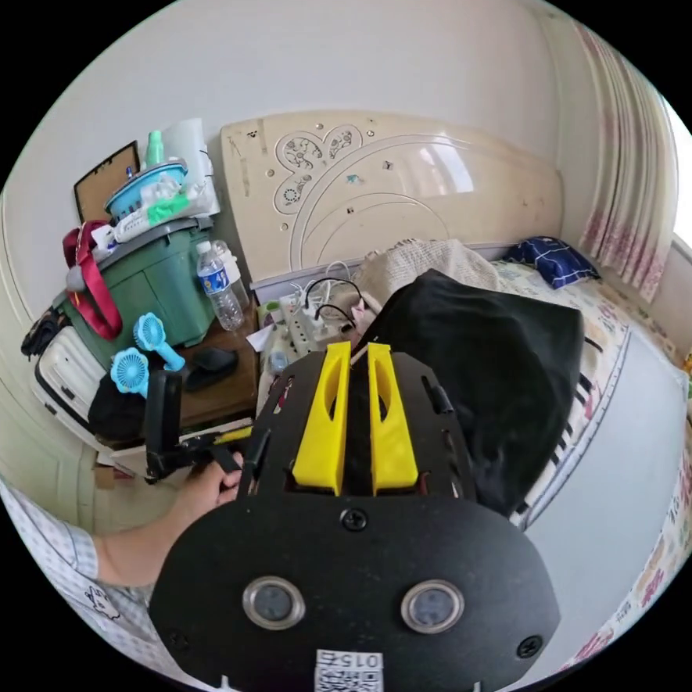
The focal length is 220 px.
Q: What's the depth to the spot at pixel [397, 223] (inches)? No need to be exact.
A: About 31 in from the camera.
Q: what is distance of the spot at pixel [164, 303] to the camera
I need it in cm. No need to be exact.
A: 49 cm or so.
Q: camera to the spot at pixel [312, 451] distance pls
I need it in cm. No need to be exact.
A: 7 cm from the camera.
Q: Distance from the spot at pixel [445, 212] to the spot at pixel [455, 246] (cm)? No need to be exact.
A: Looks like 25 cm.
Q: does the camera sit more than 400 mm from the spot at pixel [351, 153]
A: yes
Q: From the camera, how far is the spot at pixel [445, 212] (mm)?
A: That's 777 mm.
